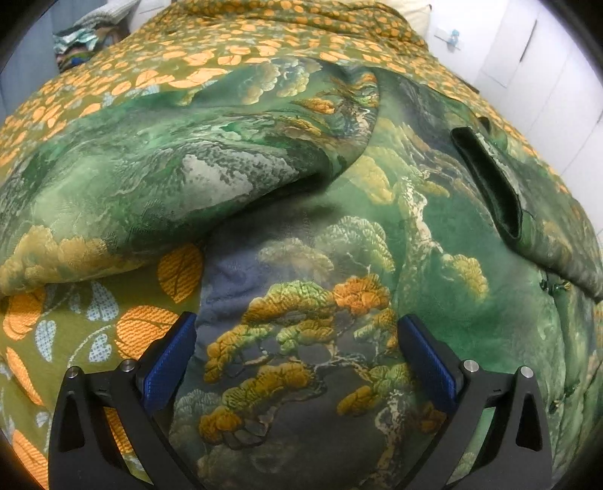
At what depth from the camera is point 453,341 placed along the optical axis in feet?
0.26

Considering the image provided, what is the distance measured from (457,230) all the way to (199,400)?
0.14 m

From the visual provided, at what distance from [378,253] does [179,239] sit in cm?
8.0

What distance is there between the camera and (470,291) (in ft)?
0.29

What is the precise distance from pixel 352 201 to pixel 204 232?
2.56 inches

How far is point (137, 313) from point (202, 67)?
314mm

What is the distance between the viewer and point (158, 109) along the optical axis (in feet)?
0.40

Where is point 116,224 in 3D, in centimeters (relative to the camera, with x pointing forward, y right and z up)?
(6.1, -6.2, 0.9)

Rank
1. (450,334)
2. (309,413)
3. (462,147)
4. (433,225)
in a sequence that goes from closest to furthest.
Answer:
(309,413) → (450,334) → (433,225) → (462,147)

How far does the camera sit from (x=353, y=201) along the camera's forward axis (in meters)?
0.10

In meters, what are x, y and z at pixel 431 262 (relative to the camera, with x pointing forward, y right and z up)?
(0.095, 0.061, -0.006)

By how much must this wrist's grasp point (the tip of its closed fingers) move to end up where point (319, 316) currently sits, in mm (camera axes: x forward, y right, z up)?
(-49, 8, 11)

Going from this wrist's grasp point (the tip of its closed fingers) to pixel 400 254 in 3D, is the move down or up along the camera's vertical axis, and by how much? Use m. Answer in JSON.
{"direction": "up", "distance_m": 0.033}

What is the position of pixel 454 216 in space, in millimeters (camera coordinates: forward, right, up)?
(112, 90, 19)

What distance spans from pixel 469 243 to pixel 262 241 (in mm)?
109

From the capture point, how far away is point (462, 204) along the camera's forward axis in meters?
0.12

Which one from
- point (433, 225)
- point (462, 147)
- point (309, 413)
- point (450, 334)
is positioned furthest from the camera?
point (462, 147)

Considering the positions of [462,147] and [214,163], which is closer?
[214,163]

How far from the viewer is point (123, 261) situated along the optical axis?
6.8 cm

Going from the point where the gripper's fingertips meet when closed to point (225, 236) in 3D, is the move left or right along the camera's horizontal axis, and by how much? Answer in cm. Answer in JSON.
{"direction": "left", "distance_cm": 3.0}

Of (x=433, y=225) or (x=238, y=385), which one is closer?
(x=238, y=385)

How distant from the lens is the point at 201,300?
0.09 m

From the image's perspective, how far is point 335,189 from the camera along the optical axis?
0.10 meters

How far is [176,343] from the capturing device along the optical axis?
0.231ft

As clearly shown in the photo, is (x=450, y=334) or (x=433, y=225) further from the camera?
(x=433, y=225)

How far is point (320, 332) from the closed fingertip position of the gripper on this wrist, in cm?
5.3
